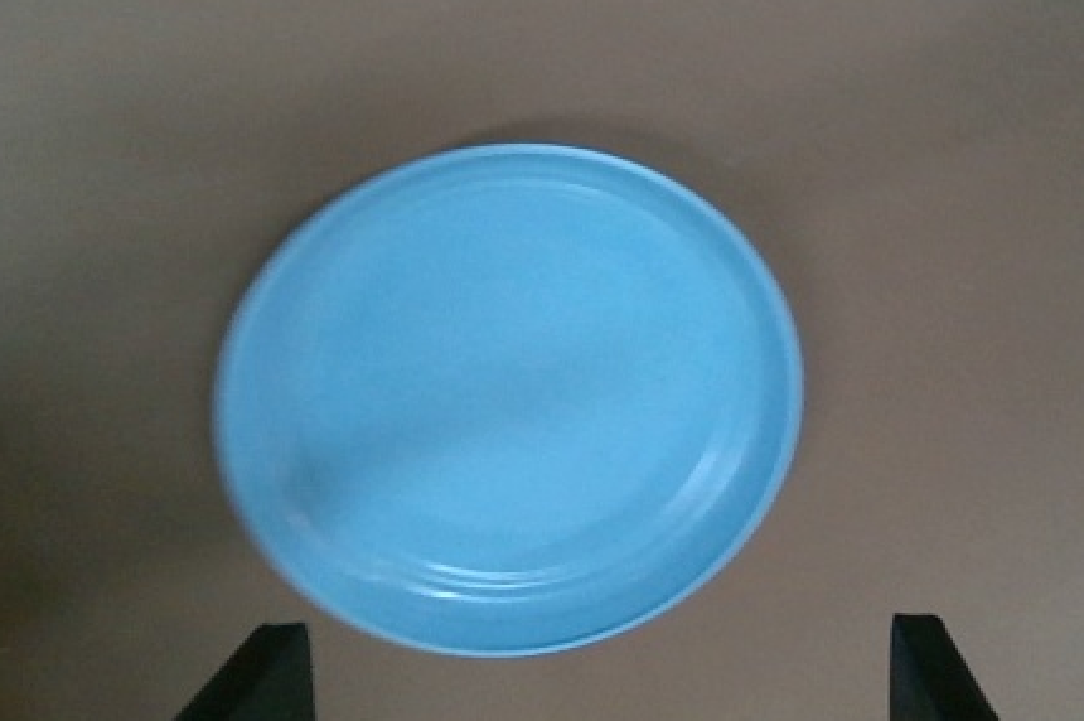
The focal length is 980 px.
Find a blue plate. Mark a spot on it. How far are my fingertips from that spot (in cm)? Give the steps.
Where the fingertips would meet: pixel (609, 640), depth ≈ 16.4 cm
Blue plate: pixel (507, 384), depth ≈ 35.6 cm
Ahead = object depth − fingertip depth = 35.6 − 16.4 = 19.2 cm
Right of the fingertips ≈ -4.9 cm
Down from the fingertips ≈ -2.1 cm
Straight-line distance = √(ahead² + right² + down²) = √(19.2² + (-4.9)² + (-2.1)²) = 19.9 cm
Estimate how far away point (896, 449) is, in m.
0.408
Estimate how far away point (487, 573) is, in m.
0.378
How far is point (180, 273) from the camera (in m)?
0.324
